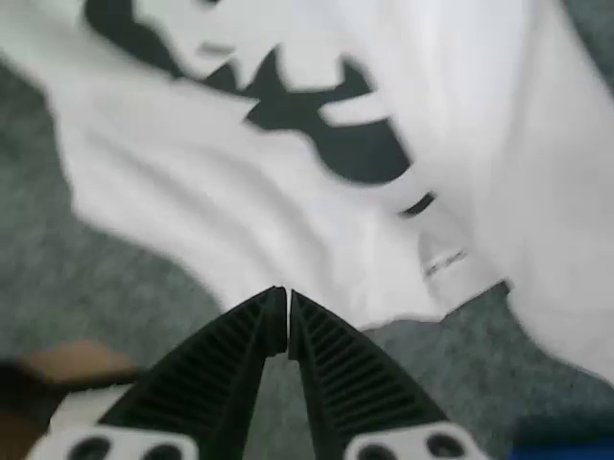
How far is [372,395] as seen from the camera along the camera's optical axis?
0.294ft

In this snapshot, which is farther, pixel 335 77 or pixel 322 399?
pixel 335 77

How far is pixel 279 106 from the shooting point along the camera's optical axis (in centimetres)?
16.3

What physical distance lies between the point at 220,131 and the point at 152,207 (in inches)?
1.86

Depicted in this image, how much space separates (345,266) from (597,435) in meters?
0.18

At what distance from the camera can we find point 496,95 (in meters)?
0.15

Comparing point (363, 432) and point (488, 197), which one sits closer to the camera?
point (363, 432)

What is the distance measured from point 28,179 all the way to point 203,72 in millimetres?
92

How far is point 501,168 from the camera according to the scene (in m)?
0.17

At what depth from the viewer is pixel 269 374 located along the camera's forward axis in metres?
0.23

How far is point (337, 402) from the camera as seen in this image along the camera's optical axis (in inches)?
3.49

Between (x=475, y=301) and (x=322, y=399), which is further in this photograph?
(x=475, y=301)

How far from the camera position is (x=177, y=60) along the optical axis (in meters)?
0.16

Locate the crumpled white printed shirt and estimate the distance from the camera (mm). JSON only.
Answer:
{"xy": [288, 172], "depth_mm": 175}

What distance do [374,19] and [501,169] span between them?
0.07m

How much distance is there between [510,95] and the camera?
0.507 feet

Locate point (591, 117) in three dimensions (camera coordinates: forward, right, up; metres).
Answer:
(0.157, 0.103, 0.039)

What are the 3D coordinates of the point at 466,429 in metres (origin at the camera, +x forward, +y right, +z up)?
(0.249, 0.093, -0.116)
